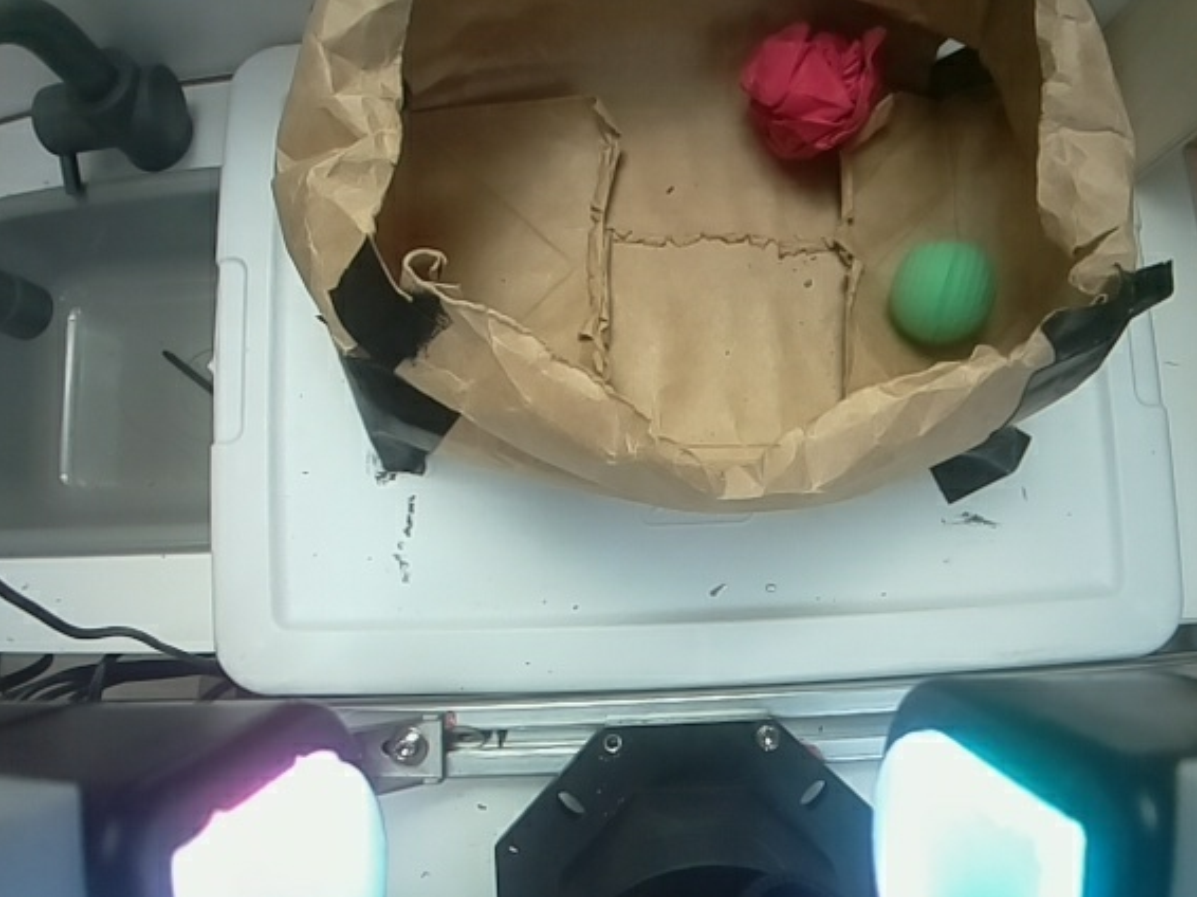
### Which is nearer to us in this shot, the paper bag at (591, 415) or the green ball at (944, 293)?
paper bag

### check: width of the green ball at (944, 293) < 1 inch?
Nope

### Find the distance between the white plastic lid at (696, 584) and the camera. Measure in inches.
11.7

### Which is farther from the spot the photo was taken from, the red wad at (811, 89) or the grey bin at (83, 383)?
grey bin

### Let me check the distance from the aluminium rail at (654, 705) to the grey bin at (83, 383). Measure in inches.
12.4

